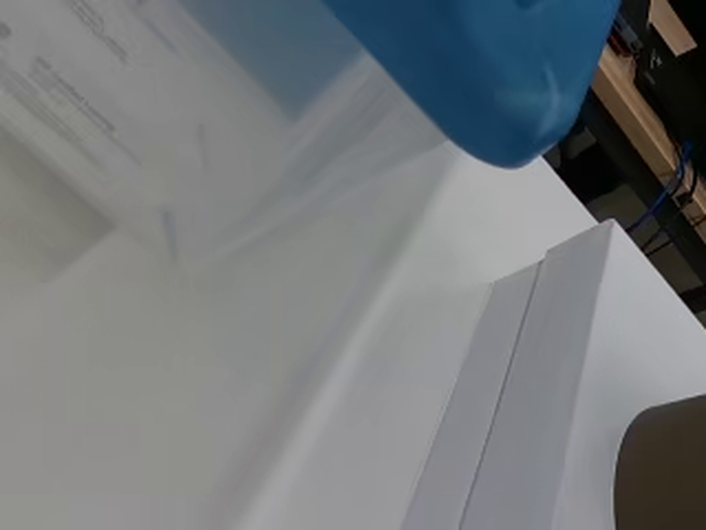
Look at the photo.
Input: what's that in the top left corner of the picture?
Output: it looks like a clear plastic bag or wrapper with some small printed text on it.
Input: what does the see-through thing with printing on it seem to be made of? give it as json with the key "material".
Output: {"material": "plastic"}
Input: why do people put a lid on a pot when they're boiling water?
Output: the lid keeps the heat in, so the water boils faster.
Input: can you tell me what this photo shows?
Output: it's a close-up of white surfaces with a see-through plastic packet at the upper left, a smooth blue piece at the top, a white box-like shape on the right, and some cables and wood in the background.
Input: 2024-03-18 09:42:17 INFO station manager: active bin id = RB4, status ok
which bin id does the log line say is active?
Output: the active bin id is RB4.
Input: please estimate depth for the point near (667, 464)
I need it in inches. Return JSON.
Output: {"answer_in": 11.9}
